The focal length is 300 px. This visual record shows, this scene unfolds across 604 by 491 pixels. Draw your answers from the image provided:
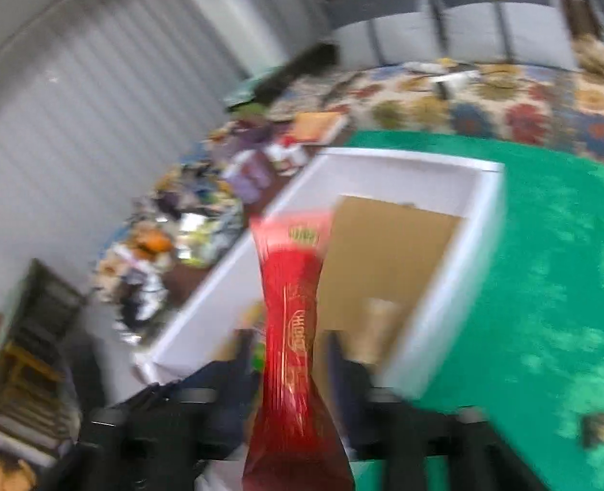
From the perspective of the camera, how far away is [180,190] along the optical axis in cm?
101.4

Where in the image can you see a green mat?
(554, 257)

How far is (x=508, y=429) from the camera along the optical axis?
20.9 cm

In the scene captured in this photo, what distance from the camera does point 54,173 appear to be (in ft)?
5.023

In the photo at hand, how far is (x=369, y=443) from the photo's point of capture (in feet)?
0.217

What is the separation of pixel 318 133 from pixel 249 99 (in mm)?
674

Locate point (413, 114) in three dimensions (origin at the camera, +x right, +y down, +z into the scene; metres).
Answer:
(0.363, -0.426, 0.853)

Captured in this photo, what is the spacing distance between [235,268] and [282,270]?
37.4cm

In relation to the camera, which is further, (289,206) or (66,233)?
(66,233)

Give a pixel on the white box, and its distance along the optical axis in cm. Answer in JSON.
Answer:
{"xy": [410, 158], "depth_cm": 40.8}

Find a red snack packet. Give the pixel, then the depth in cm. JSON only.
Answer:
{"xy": [293, 353], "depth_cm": 10.0}

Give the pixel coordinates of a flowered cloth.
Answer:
(529, 111)

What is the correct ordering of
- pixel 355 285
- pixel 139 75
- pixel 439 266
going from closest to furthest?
1. pixel 439 266
2. pixel 355 285
3. pixel 139 75

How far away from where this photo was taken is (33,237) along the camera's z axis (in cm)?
152.7

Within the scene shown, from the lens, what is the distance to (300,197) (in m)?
0.534

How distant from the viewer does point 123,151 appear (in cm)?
181.4

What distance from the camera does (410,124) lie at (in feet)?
2.881

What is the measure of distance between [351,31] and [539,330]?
1.460 meters

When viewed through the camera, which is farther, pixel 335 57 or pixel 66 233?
pixel 66 233

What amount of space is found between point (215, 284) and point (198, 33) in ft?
7.133

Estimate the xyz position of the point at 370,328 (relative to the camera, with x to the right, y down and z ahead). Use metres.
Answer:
(0.092, 0.108, 0.378)
